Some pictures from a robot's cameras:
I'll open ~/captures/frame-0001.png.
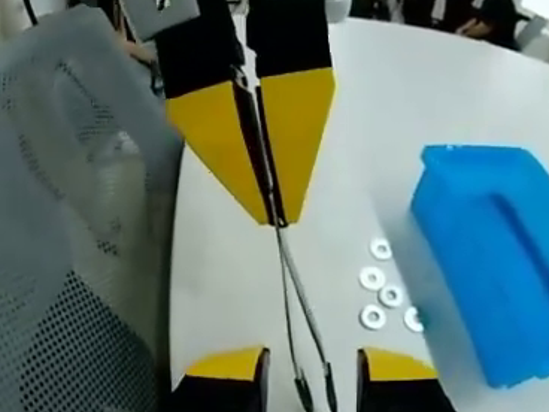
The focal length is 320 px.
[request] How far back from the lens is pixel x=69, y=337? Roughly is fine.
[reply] Approximately 15 cm.
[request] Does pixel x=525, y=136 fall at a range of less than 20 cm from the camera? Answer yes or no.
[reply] No.
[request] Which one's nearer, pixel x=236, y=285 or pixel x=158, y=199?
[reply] Pixel x=236, y=285.
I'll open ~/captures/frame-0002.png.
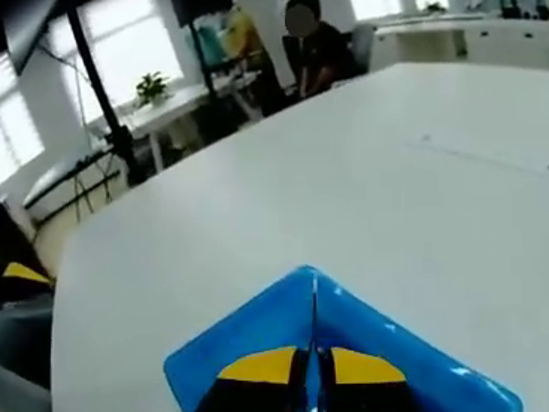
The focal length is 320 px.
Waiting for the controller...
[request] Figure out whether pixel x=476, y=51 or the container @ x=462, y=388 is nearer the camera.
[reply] The container @ x=462, y=388.
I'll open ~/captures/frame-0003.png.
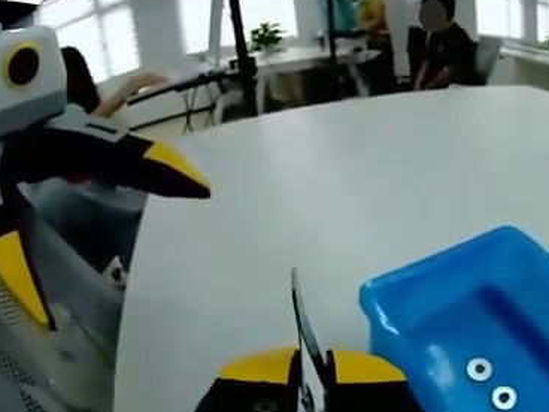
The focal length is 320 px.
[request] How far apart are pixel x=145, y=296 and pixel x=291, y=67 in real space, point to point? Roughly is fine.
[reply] Approximately 187 cm.
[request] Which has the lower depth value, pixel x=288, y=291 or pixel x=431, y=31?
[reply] Pixel x=288, y=291.
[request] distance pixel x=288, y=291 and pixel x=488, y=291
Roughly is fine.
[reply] Approximately 15 cm.
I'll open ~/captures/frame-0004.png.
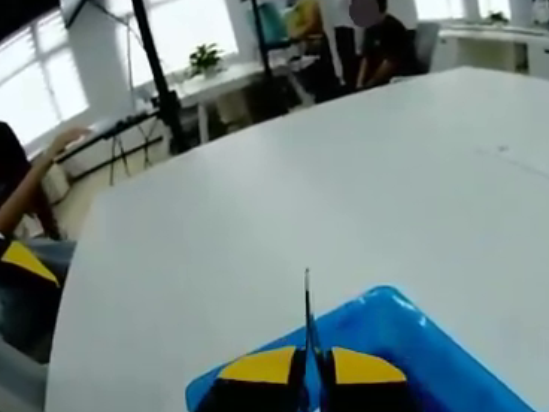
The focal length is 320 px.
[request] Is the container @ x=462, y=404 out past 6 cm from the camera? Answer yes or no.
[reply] Yes.
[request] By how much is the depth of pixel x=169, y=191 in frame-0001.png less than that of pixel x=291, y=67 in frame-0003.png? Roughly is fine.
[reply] 159 cm.
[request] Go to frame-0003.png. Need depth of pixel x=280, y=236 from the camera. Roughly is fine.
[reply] Approximately 30 cm.
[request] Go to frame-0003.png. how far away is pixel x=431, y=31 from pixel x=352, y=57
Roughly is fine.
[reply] Approximately 56 cm.
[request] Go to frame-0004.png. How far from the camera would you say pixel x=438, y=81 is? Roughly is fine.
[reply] Approximately 73 cm.
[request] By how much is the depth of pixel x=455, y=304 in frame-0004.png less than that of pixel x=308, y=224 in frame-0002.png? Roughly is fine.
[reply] 16 cm.
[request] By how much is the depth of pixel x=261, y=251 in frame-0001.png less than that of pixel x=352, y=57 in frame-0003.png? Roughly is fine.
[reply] 168 cm.
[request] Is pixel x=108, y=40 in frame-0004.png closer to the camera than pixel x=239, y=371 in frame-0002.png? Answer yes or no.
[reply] No.
